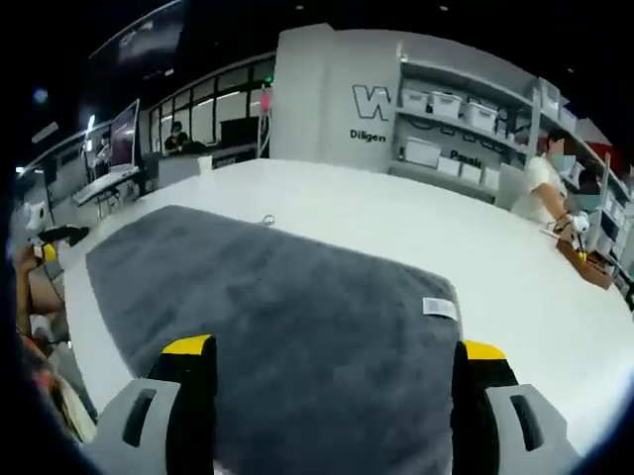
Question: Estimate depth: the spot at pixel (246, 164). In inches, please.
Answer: 38.5 in

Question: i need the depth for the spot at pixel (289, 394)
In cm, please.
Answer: 14.1 cm

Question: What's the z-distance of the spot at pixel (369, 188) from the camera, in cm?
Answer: 70.4 cm

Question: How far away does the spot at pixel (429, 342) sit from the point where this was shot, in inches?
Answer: 7.5 in

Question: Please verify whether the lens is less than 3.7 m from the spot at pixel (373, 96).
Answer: Yes

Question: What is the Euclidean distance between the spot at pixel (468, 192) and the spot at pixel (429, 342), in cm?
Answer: 262.6 cm

